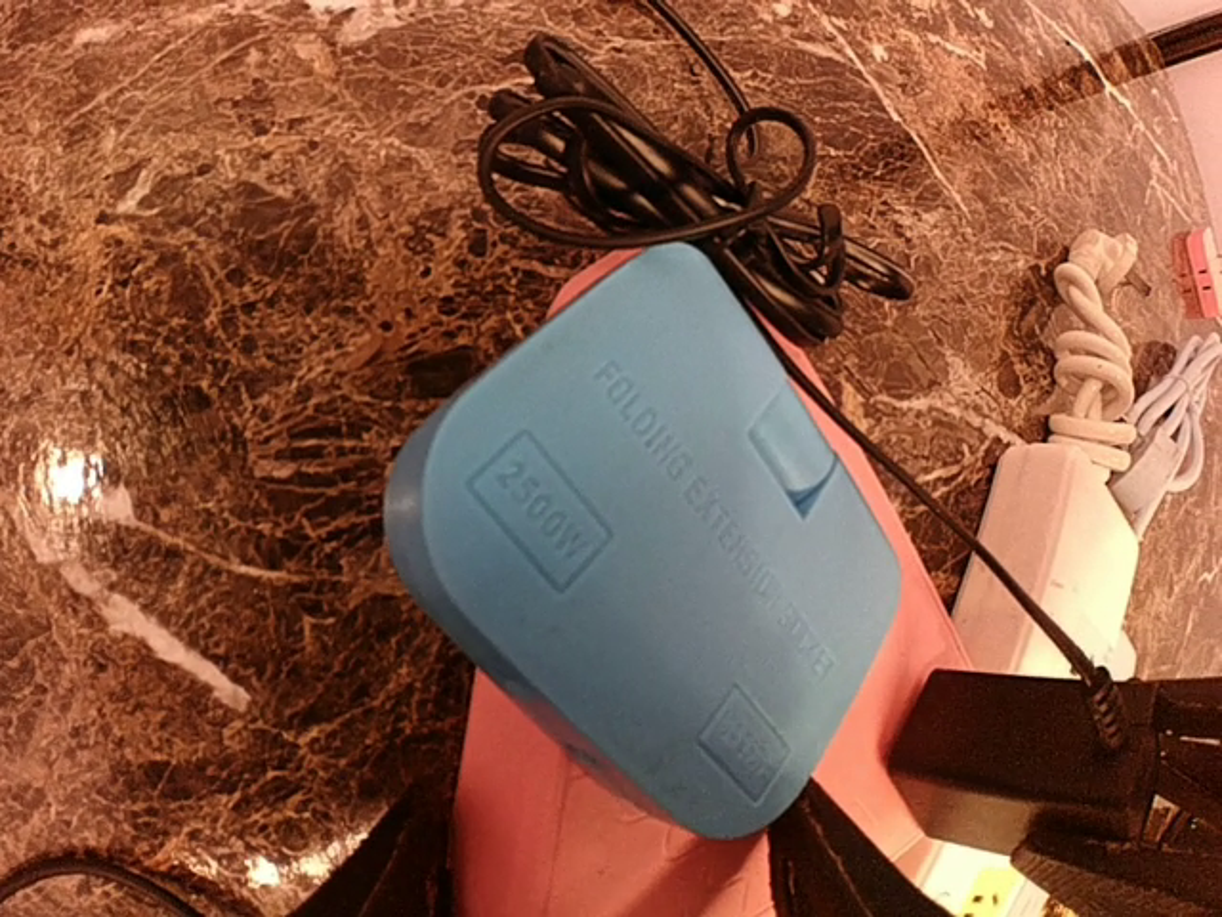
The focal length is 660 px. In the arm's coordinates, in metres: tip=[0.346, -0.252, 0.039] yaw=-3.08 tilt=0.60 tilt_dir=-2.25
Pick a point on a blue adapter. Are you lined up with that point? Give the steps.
Blue adapter: at (625, 516)
Where the gripper would land if lowered straight down: (610, 808)
Gap right in the image: about -0.009 m (measured parallel to the ground, though from here the point appears right of the landing spot)
Gap up in the image: about 0.048 m
Image right, in the arm's axes = (cos(yaw), sin(yaw)) = (cos(-3.08), sin(-3.08)) = (-0.998, -0.062)
Image up, in the arm's axes = (-sin(yaw), cos(yaw)) = (0.062, -0.998)
Move = gap right * image right + gap up * image up = -0.009 * (-0.998, -0.062) + 0.048 * (0.062, -0.998) = (0.012, -0.047) m
Goal = tip + move = (0.346, -0.252) + (0.012, -0.047) = (0.358, -0.299) m
Distance to move = sqrt(0.012^2 + (-0.047)^2) = 0.049 m
Lined up (within 0.02 m)? 0.049 >= 0.02, so no
